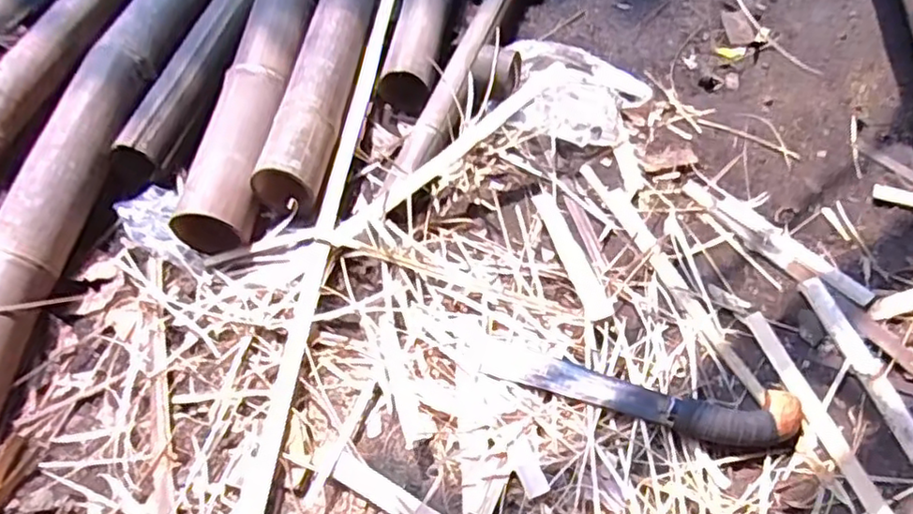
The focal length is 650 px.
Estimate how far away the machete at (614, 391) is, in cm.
65.2
